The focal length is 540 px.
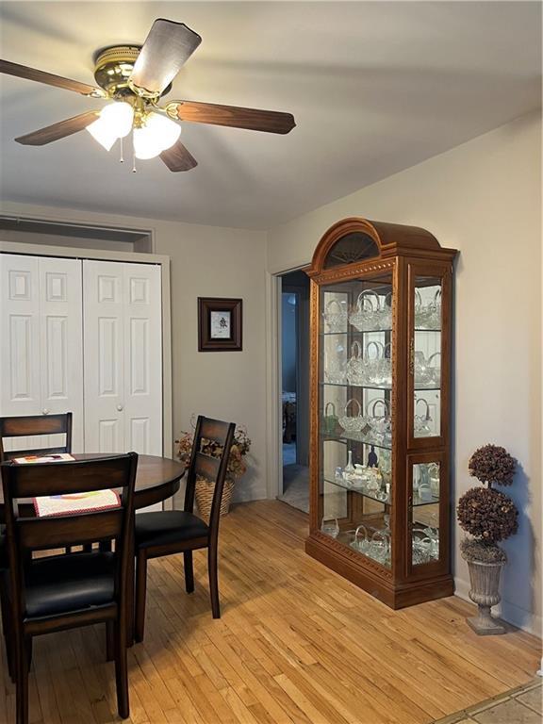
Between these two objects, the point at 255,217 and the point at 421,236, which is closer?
the point at 421,236

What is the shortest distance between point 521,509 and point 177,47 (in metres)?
2.55

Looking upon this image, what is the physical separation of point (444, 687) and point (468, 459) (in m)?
1.20

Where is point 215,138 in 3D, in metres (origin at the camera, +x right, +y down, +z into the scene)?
(-0.30, -1.21, 2.93)

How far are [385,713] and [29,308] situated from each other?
11.3 feet

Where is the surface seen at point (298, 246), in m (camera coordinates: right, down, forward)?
(0.24, -1.01, 4.76)

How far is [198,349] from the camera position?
498 cm

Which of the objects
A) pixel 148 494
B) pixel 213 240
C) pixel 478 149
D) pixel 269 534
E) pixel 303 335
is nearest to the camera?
pixel 148 494

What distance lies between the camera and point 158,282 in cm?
454

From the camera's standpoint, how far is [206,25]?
6.31 ft

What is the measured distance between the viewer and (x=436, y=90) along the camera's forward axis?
2420 mm

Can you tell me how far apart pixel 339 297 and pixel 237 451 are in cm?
188

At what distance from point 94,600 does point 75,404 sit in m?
2.37

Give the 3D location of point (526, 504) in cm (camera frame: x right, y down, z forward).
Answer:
(128, 72, 272)

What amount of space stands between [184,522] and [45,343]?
198cm

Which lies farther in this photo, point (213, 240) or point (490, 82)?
point (213, 240)

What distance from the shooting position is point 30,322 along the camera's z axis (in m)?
4.03

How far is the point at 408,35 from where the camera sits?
197 centimetres

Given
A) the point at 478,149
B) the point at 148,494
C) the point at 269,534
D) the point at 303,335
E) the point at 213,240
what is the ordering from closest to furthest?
the point at 148,494
the point at 478,149
the point at 269,534
the point at 213,240
the point at 303,335

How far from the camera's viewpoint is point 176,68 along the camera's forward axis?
69.7 inches

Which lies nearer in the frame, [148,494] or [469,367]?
[148,494]

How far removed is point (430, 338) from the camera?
310 centimetres

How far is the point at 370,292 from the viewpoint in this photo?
3.32m
